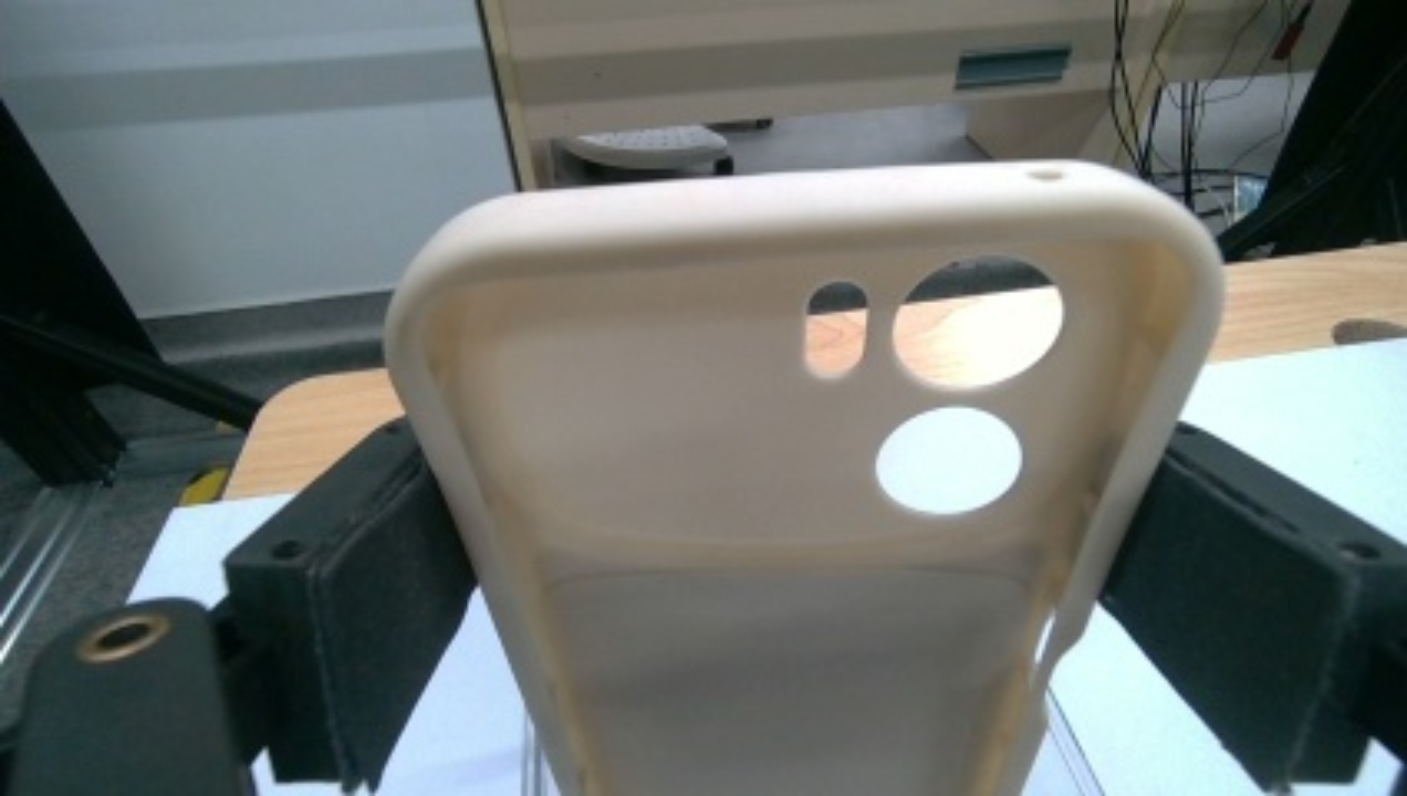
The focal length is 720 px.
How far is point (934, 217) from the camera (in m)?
0.062
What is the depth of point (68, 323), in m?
1.010
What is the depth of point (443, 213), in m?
1.275
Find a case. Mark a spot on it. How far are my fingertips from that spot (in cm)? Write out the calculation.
Where the fingertips would meet: at (766, 445), depth ≈ 11.4 cm
Case: at (794, 548), depth ≈ 8.7 cm
Ahead = object depth - fingertip depth = 8.7 - 11.4 = -2.7 cm
Right of the fingertips ≈ 0.1 cm
Down from the fingertips ≈ 1.1 cm
Total distance = √(ahead² + right² + down²) = √((-2.7)² + 0.1² + 1.1²) = 2.9 cm
